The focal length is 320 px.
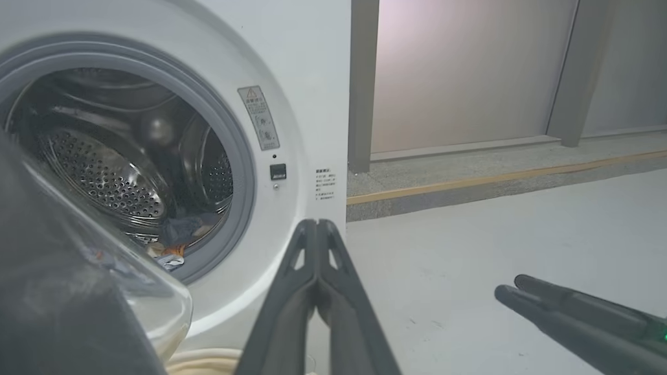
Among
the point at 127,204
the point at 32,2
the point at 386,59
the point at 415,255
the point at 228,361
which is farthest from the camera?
the point at 386,59

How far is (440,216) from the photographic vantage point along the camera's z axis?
1305 millimetres

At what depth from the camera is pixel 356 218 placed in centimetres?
129.0

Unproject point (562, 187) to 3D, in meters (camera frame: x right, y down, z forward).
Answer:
(1.138, 0.001, 1.597)

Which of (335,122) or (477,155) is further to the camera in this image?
(477,155)

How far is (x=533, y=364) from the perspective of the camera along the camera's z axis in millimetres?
698

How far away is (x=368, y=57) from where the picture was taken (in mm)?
1354

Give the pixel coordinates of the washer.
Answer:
[302, 66]

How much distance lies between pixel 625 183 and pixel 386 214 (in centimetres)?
133.9

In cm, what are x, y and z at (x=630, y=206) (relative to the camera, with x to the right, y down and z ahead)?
(132.5, 8.6, 141.1)

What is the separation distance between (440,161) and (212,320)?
1.363 metres

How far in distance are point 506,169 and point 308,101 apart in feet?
4.676

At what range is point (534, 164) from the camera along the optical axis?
5.334 feet

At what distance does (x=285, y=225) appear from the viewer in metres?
0.479

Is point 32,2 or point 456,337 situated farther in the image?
point 456,337

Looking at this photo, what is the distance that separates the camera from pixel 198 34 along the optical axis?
1.132 ft

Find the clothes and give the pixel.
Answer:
[179, 247]

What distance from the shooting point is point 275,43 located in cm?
36.1

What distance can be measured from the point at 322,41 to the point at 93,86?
0.517m
